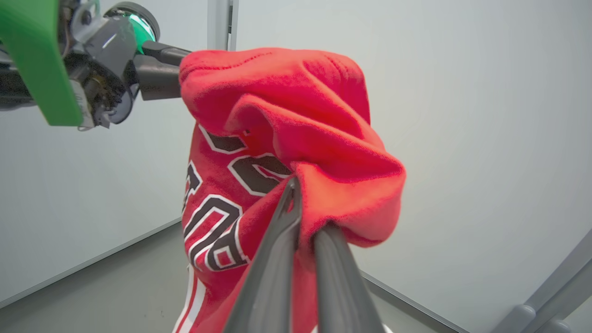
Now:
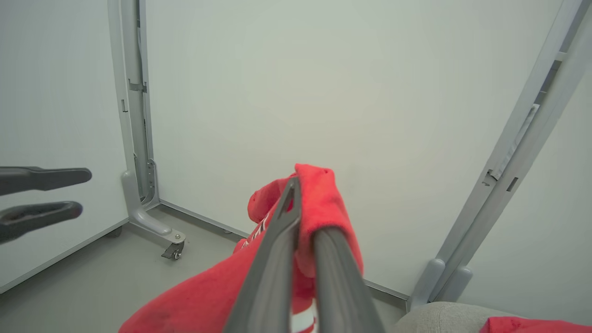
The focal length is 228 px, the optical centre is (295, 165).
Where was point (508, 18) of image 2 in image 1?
out of view
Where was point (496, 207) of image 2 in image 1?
out of view
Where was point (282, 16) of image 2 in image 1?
[378, 28]
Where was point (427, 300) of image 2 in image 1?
out of view
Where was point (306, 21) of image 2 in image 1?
[405, 33]
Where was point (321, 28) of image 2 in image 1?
[421, 41]
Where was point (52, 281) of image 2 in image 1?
[137, 258]
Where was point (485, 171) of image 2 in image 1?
out of view
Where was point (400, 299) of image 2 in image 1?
out of view
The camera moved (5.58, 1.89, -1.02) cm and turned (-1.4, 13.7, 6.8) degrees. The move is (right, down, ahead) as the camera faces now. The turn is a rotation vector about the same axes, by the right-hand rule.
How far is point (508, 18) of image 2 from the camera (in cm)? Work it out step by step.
Same point in image 1: out of view, so can't triangulate
Estimated depth ≈ 42.0 cm
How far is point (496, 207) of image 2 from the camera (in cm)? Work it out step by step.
Same point in image 1: out of view, so can't triangulate
Estimated depth ≈ 51.7 cm
